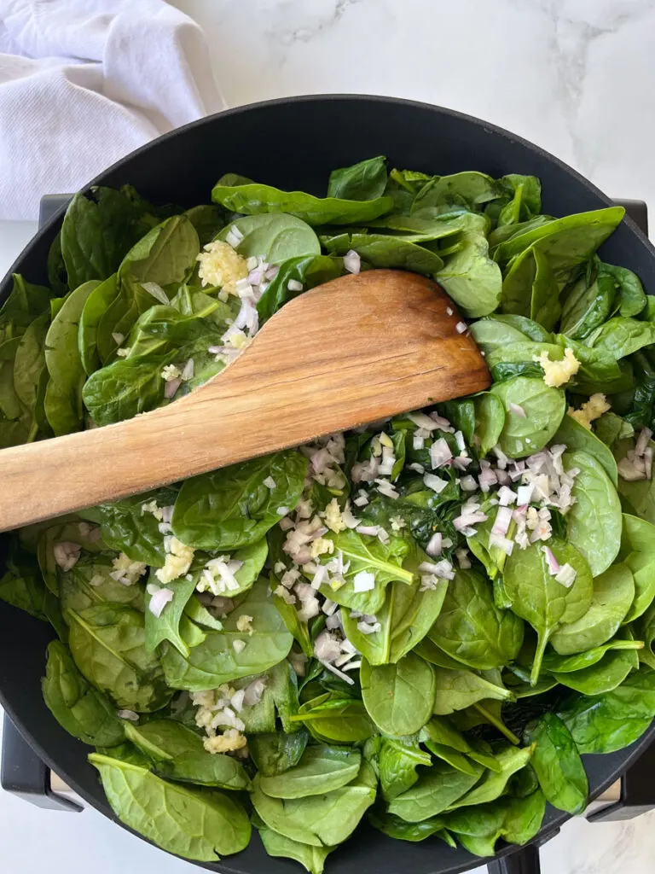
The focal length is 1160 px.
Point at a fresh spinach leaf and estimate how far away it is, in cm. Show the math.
Position in the image: (298, 205)
Opposite edges: (211, 194), (388, 212)
Apparent size = sqrt((388 - 211)^2 + (212 - 194)^2) = 178 px
Actual size ≈ 7.3 cm
Distance from the camera = focal length * actual size / apparent size = 1160 * 7.3 / 178 = 47.6 cm
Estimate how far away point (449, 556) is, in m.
0.474
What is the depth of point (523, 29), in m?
0.609
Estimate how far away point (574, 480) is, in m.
0.475
